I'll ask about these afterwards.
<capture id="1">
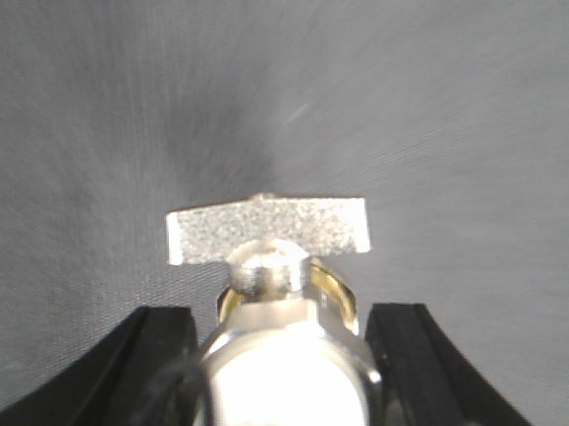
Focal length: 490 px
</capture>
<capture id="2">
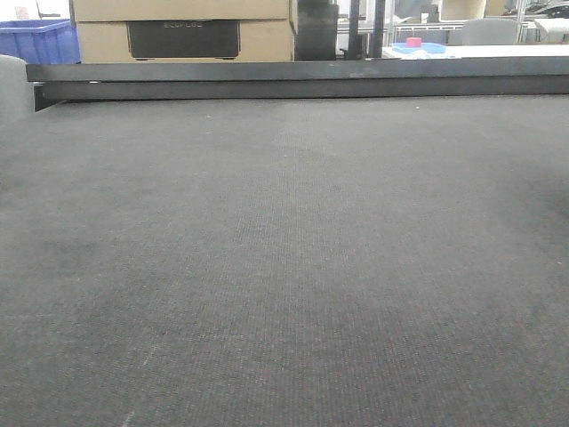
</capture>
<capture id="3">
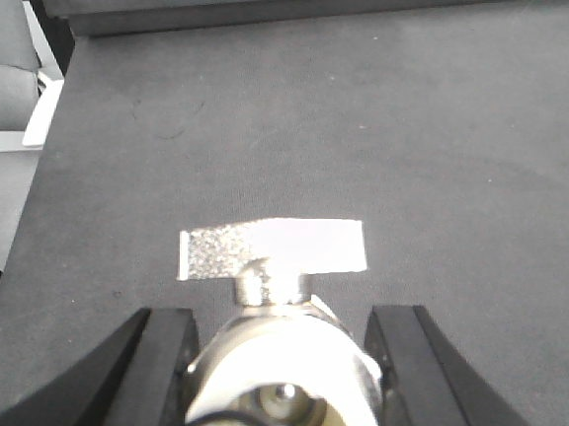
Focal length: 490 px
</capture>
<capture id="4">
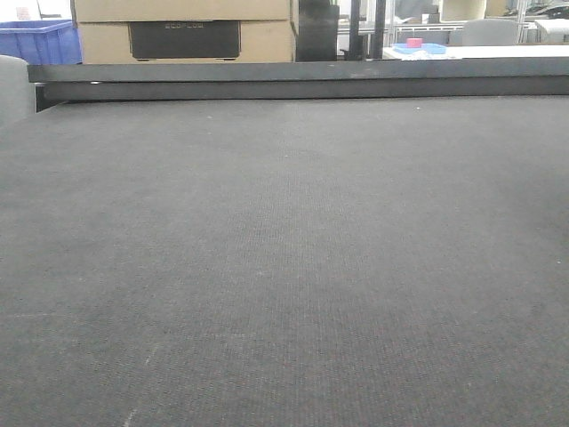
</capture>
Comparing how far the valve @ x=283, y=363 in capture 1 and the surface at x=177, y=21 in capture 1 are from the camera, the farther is the surface at x=177, y=21 in capture 1.
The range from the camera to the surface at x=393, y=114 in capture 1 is 24 cm.
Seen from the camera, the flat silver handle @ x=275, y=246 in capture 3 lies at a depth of 13 cm.
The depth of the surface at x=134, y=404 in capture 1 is 8 cm.
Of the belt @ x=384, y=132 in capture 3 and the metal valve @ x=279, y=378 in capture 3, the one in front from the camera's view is the metal valve.
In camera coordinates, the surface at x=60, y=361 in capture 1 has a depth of 24 cm.
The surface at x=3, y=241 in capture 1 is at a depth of 23 cm.
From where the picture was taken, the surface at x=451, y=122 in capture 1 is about 24 cm away.
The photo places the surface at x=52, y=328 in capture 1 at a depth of 24 cm.
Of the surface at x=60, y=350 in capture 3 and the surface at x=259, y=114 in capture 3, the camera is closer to the surface at x=60, y=350 in capture 3.
